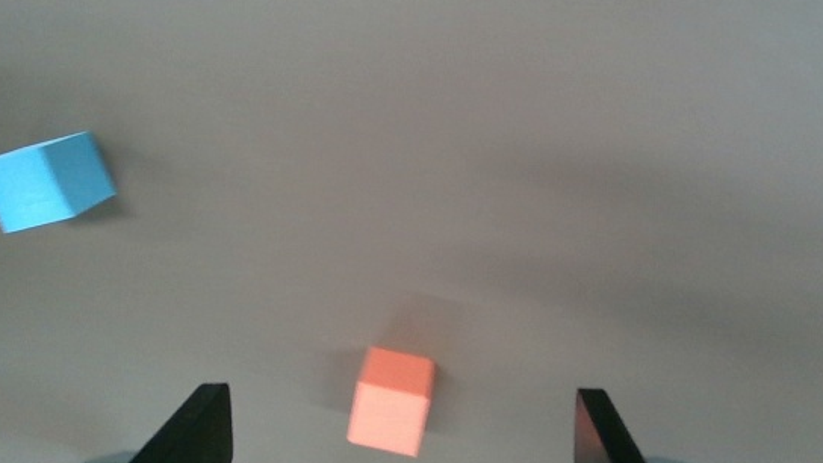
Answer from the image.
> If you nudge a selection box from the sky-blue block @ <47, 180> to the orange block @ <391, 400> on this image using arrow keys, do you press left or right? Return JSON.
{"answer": "right"}
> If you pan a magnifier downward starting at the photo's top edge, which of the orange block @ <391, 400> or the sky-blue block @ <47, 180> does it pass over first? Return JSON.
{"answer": "the sky-blue block"}
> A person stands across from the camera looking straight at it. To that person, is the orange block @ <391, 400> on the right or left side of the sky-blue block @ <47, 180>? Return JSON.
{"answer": "left"}
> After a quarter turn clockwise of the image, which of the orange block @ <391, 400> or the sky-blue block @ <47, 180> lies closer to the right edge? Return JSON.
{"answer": "the sky-blue block"}
